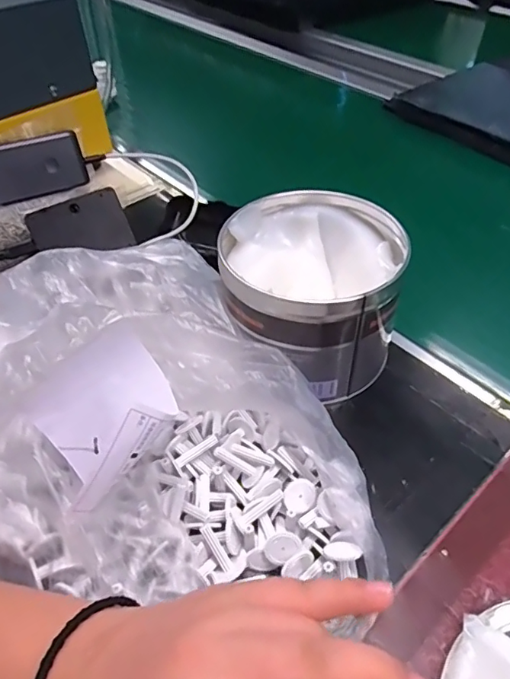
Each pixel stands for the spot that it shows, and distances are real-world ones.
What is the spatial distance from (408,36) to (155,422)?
1347 millimetres

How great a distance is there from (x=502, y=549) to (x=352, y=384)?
0.453 ft

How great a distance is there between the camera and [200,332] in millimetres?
294

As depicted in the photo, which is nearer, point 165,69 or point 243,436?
point 243,436

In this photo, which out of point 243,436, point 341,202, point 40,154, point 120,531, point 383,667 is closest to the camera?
point 383,667

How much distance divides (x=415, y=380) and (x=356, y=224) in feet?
0.421

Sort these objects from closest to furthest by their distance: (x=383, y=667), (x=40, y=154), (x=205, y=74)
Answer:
(x=383, y=667) → (x=40, y=154) → (x=205, y=74)

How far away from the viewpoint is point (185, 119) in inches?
56.01

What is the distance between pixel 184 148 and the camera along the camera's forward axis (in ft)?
4.882

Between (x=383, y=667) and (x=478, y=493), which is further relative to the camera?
(x=478, y=493)

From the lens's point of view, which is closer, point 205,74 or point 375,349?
point 375,349

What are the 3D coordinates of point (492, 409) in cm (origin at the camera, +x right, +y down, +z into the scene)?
(17.2, 5.1, 36.3)

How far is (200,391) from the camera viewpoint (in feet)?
0.976

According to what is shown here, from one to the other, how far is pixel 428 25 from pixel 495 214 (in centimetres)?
81.2

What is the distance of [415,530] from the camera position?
0.302m

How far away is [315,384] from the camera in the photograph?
0.353 metres

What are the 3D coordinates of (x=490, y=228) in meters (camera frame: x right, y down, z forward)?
(0.339, -0.159, 0.725)

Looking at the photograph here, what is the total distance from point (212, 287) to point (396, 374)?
156 mm

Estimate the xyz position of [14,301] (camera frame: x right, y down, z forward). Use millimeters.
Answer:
(-156, -24, 332)

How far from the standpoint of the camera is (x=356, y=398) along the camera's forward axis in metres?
0.372

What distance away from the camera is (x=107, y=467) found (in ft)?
0.873

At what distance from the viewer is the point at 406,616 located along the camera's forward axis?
0.270 metres

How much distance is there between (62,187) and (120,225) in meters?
0.082
